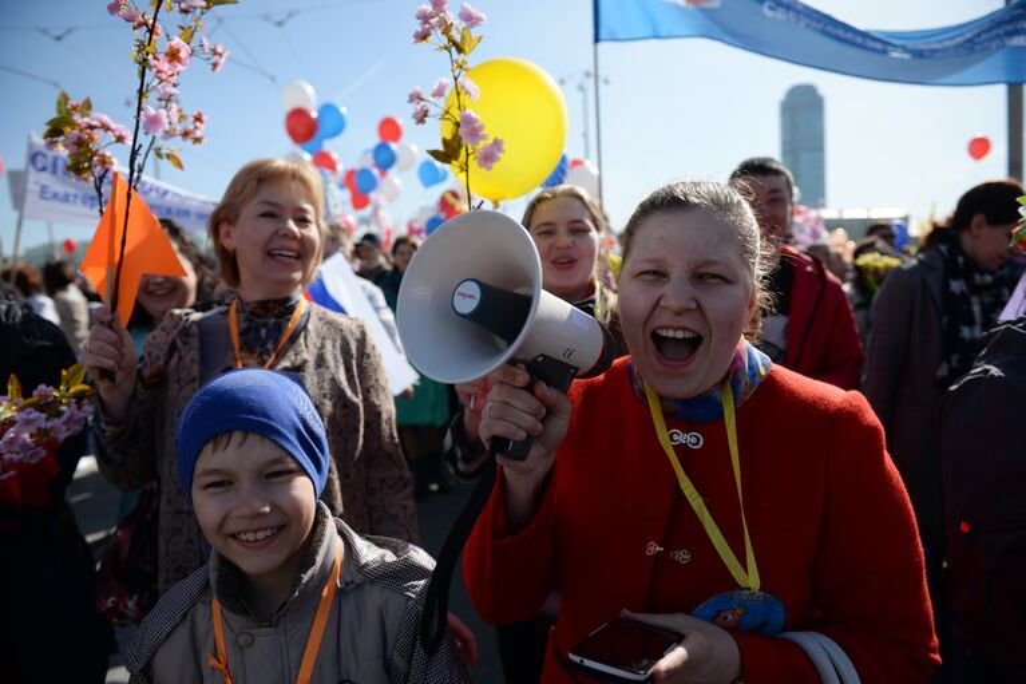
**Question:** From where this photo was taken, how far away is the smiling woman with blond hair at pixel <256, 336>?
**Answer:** 151.5 centimetres

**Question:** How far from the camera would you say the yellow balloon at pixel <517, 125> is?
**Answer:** 188.8 centimetres

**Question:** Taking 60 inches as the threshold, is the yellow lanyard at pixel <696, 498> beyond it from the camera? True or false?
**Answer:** false

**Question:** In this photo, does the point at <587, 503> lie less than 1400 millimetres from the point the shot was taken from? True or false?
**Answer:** true

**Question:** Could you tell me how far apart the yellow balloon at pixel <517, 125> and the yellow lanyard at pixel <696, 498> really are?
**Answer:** 110.5 centimetres

